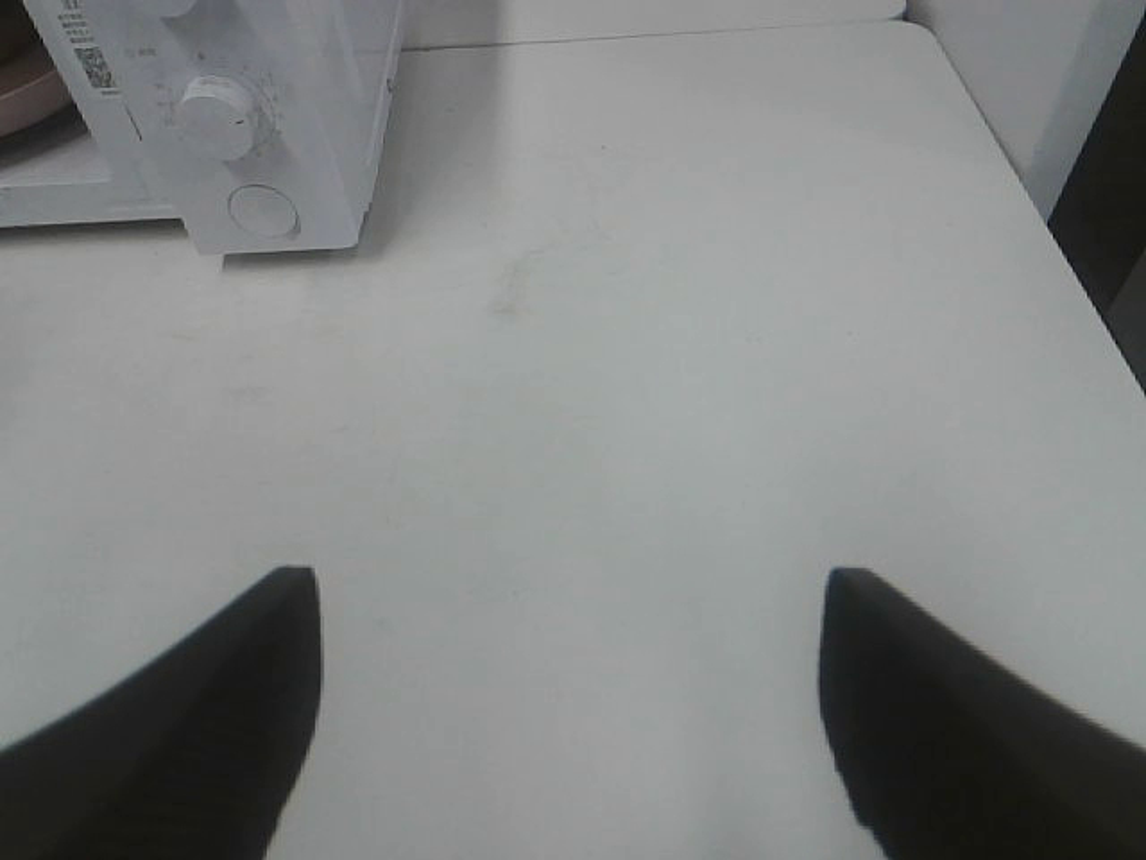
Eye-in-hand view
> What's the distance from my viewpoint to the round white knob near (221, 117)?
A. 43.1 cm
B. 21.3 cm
A
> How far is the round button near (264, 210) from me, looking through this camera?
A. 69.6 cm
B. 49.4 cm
B
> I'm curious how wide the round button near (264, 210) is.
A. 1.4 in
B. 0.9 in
A
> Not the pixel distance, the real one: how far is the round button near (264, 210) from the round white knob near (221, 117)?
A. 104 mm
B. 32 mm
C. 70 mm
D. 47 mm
C
